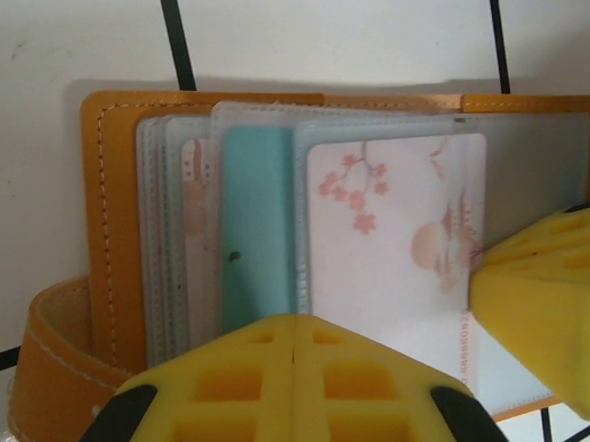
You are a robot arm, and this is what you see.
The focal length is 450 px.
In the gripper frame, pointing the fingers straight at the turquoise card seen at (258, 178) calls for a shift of 0.01 metres left and 0.03 metres up.
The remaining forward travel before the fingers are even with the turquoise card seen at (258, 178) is 0.02 metres.
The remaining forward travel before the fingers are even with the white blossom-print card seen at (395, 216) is 0.03 metres.
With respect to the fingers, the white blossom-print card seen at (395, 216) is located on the right.
